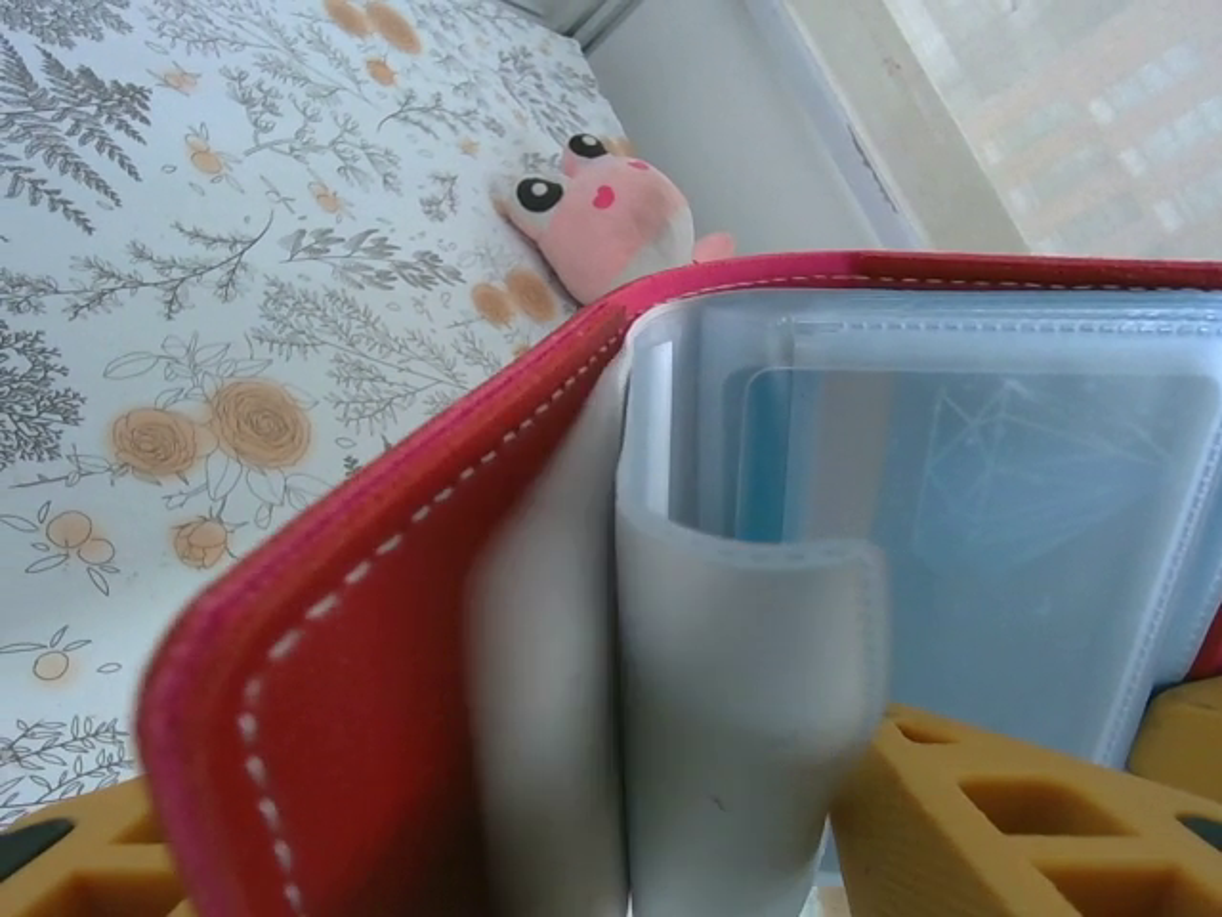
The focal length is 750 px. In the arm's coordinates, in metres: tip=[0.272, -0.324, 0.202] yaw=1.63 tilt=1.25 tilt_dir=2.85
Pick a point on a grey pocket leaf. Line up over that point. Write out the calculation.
Grey pocket leaf: at (745, 726)
Spot straight below the gripper: (115, 901)
Offset right in the picture: about -0.012 m (as if seen from straight overhead; perspective puts the point's pixel right of the landing spot)
Offset up in the picture: about -0.008 m (as if seen from straight overhead; perspective puts the point's pixel above the landing spot)
Picture right, in the arm's axes = (cos(yaw), sin(yaw)) = (cos(1.63), sin(1.63)) = (-0.059, 0.998)
Picture up, in the arm's axes = (-sin(yaw), cos(yaw)) = (-0.998, -0.059)
Move = offset right * picture right + offset up * picture up = -0.012 * (-0.059, 0.998) + (-0.008) * (-0.998, -0.059) = (0.009, -0.012) m
Target = tip + move = (0.272, -0.324) + (0.009, -0.012) = (0.281, -0.336) m
Distance to move = sqrt(0.009^2 + (-0.012)^2) = 0.015 m
Lined up to begin with (within 0.02 m)? 0.015 < 0.02, so yes
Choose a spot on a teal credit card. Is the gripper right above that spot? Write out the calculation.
Teal credit card: at (783, 459)
Spot straight below the gripper: (115, 901)
Offset right in the picture: about 0.006 m
Offset up in the picture: about 0.032 m
Picture right, in the arm's axes = (cos(yaw), sin(yaw)) = (cos(1.63), sin(1.63)) = (-0.059, 0.998)
Picture up, in the arm's axes = (-sin(yaw), cos(yaw)) = (-0.998, -0.059)
Move = offset right * picture right + offset up * picture up = 0.006 * (-0.059, 0.998) + 0.032 * (-0.998, -0.059) = (-0.032, 0.004) m
Target = tip + move = (0.272, -0.324) + (-0.032, 0.004) = (0.240, -0.320) m
Distance to move = sqrt((-0.032)^2 + 0.004^2) = 0.032 m
Lined up (within 0.02 m)? 0.032 >= 0.02, so no
